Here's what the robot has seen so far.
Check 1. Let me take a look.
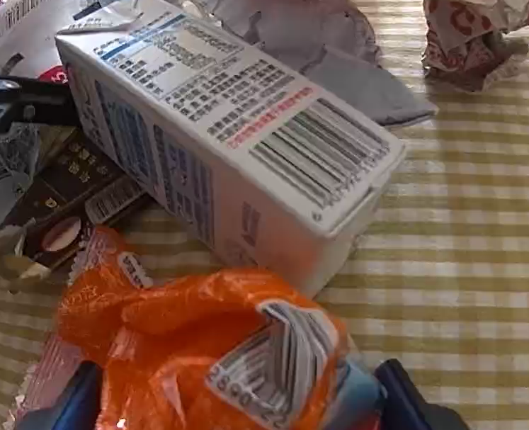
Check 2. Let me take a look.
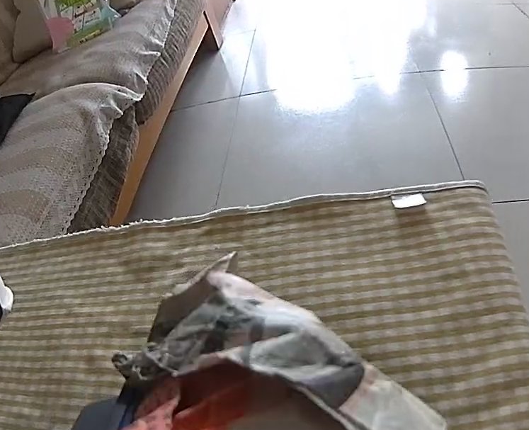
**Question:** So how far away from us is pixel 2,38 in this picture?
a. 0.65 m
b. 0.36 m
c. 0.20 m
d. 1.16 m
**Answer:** d

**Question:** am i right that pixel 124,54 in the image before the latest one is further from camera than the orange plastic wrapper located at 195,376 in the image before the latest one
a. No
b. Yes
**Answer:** b

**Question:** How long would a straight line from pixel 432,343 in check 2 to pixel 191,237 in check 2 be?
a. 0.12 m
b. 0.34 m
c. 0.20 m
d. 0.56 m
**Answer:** c

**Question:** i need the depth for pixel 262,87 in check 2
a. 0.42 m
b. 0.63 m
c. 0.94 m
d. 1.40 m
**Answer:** d

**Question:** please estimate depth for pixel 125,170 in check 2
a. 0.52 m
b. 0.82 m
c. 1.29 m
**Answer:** b

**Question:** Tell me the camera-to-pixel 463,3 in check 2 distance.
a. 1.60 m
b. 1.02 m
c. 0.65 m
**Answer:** a

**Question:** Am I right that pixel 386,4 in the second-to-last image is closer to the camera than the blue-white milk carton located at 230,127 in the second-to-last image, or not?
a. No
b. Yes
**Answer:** a

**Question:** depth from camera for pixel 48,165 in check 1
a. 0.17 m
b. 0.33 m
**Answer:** a

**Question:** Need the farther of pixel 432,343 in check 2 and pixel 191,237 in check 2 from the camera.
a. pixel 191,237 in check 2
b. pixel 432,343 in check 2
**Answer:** a

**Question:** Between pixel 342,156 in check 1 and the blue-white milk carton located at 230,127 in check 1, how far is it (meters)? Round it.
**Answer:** 0.03 m

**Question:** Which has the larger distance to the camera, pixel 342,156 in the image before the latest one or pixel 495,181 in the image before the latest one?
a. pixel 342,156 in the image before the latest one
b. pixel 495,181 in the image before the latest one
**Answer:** b

